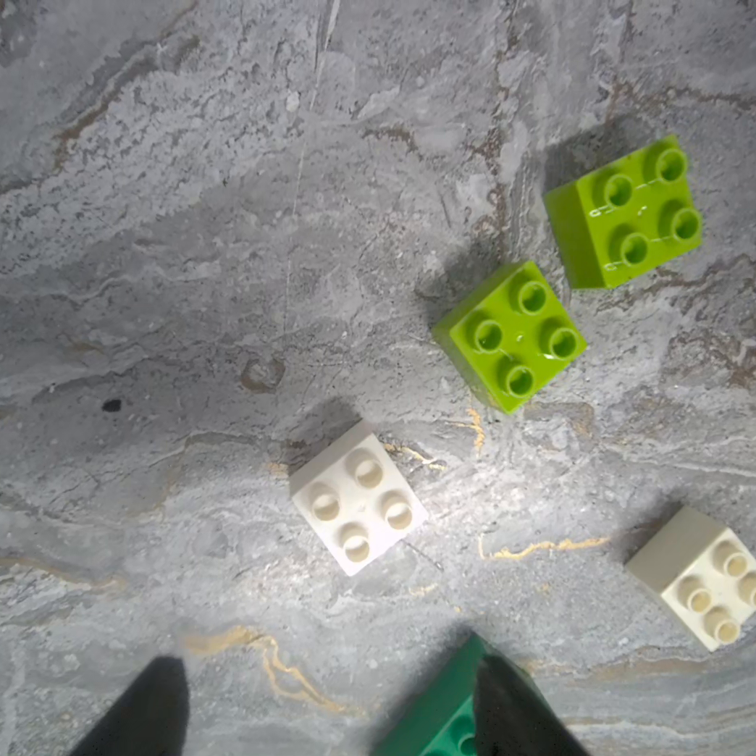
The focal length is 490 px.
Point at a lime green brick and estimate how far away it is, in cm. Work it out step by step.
Location: (623, 219)
Edges: (603, 167), (651, 269)
Size in the image = √((651 − 603)² + (269 − 167)²) = 113 px
Actual size ≈ 3.1 cm
Depth = focal length × actual size ÷ size in the image = 490 × 3.1 ÷ 113 = 13.4 cm
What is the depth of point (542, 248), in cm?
16.1
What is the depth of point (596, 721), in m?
0.197
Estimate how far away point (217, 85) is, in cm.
14.5
